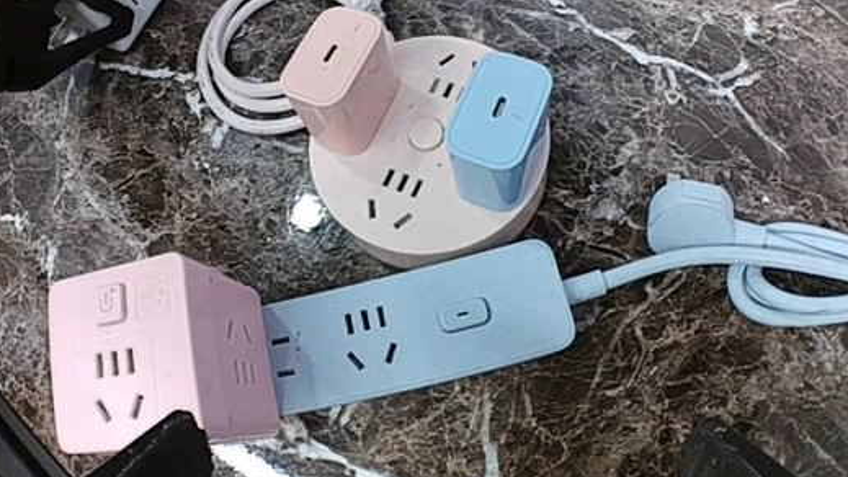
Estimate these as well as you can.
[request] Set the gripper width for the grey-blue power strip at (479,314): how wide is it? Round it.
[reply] Roughly 4 cm.
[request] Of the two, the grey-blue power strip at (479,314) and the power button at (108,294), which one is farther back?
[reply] The grey-blue power strip.
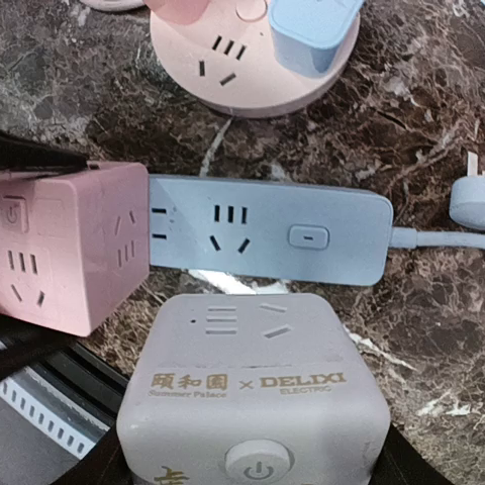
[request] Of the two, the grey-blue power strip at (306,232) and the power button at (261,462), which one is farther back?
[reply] The grey-blue power strip.
